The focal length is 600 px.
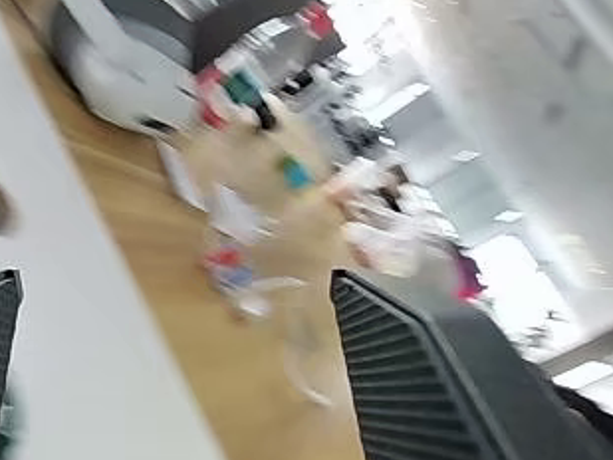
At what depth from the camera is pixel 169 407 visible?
0.39 m

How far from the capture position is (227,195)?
0.76 metres

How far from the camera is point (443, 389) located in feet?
0.22

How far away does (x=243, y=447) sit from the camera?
0.45 metres

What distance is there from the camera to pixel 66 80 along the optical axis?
0.52 metres

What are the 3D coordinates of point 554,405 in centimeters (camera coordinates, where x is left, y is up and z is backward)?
(-2.4, -1.8, -6.7)

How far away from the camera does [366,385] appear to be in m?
0.09

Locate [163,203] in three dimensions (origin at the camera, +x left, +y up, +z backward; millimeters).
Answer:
(137, 26, -570)

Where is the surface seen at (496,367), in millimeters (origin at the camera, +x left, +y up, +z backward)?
(-20, -15, -70)

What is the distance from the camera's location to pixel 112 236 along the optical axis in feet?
1.44

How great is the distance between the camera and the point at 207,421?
1.376 ft

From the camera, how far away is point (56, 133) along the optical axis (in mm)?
451
